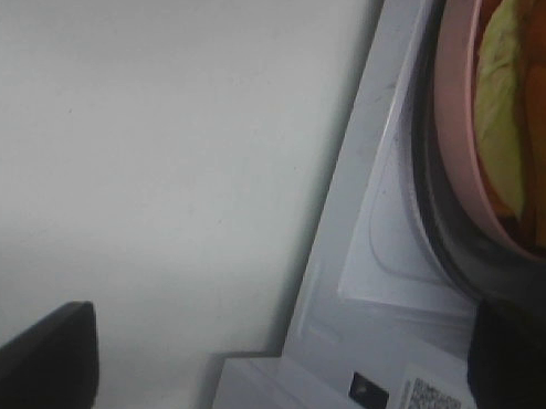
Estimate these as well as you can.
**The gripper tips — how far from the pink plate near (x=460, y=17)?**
My estimate: 18.1 centimeters.

